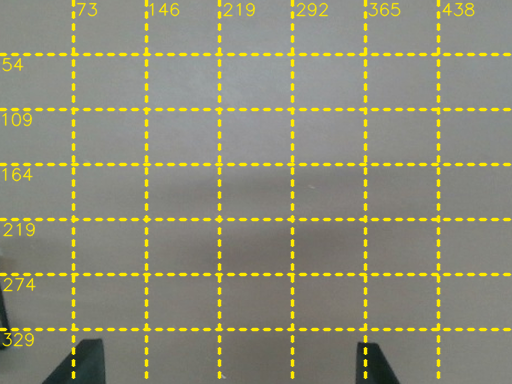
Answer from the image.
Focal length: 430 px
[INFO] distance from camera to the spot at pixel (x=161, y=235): 56.6 cm
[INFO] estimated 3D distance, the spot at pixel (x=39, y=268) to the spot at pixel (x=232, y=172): 28.9 cm
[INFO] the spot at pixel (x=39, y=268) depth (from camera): 57.0 cm
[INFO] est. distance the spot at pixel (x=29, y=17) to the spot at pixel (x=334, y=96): 38.6 cm
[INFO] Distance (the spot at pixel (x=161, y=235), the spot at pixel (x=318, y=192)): 21.4 cm
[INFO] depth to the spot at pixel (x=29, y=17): 52.1 cm
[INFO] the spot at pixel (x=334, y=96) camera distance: 54.1 cm
